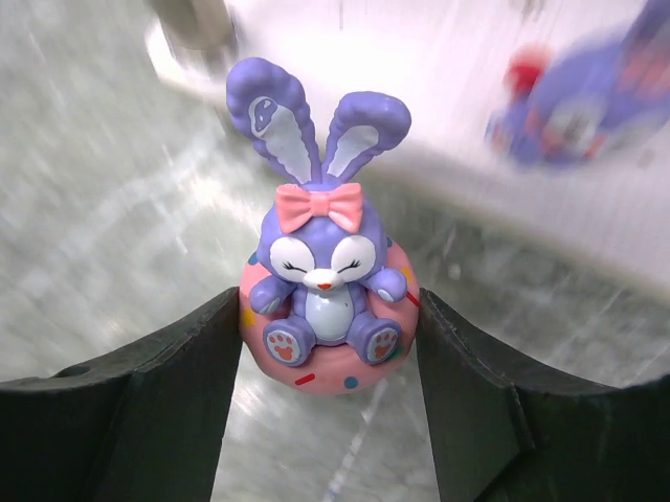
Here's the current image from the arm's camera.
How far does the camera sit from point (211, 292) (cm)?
Maybe 21.1 cm.
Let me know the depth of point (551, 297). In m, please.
It's about 0.211 m away.
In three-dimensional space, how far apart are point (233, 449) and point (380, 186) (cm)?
Best guess: 15.2 cm.
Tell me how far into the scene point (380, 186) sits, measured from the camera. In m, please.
Its depth is about 0.219 m.
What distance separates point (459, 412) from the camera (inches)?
About 3.5 in.
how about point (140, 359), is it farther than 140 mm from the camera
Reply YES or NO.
NO.
